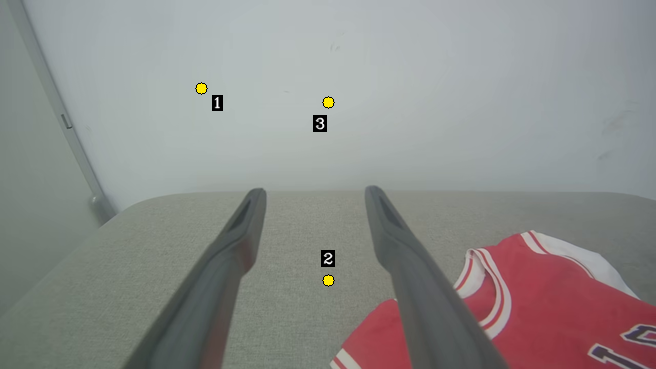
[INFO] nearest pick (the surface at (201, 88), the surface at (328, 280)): The surface at (328, 280)
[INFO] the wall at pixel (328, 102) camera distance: 22.9in
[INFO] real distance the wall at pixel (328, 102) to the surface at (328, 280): 16.3in
